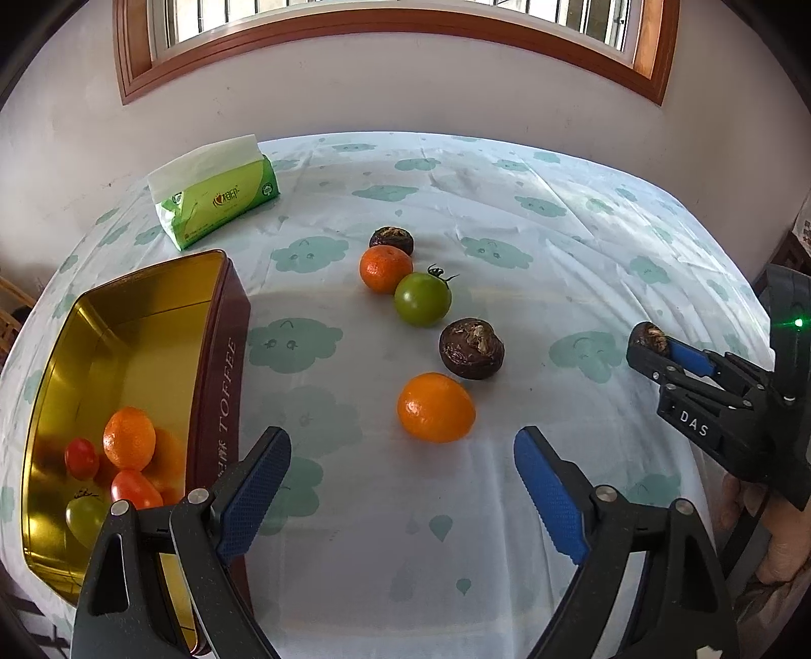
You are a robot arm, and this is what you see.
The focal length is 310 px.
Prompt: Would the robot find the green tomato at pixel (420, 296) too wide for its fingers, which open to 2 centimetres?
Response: Yep

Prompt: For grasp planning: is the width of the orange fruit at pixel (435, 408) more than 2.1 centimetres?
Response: Yep

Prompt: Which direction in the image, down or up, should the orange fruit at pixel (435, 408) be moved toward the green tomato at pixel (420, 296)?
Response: Up

